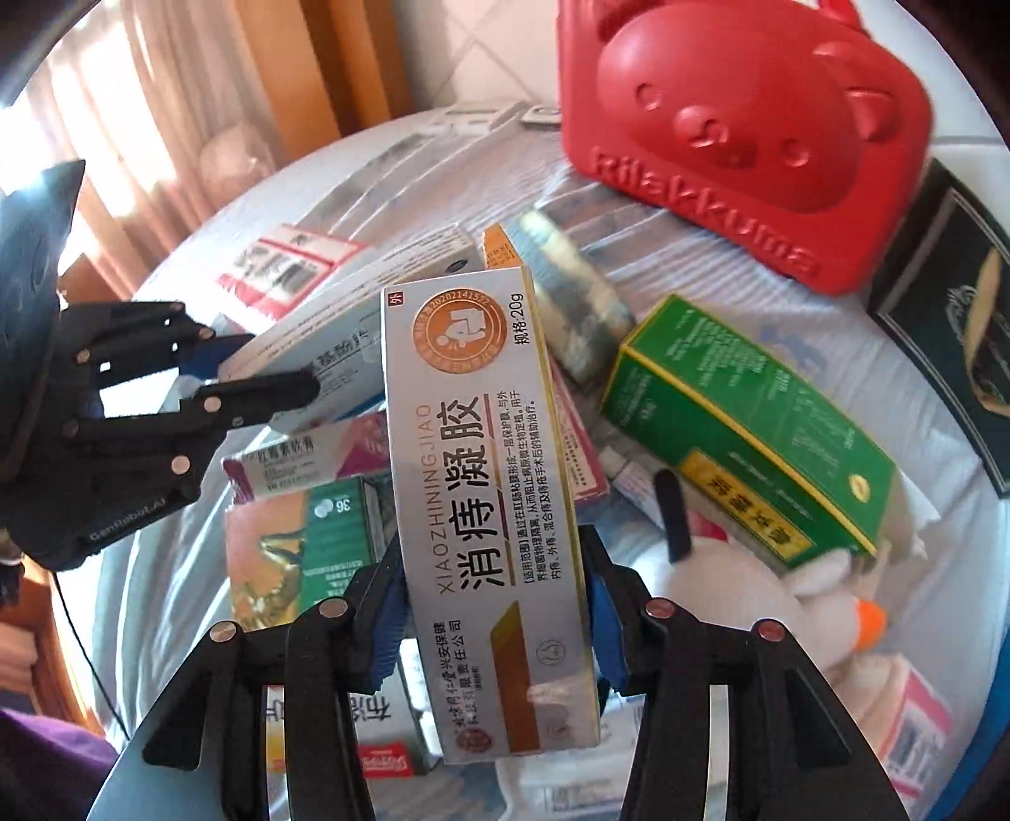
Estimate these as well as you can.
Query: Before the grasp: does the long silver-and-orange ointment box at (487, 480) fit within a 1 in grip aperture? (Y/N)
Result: N
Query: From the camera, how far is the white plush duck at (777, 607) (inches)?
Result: 4.7
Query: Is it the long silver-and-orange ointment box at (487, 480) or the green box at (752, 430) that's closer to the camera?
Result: long silver-and-orange ointment box
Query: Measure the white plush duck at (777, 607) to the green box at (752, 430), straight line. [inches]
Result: 3.1
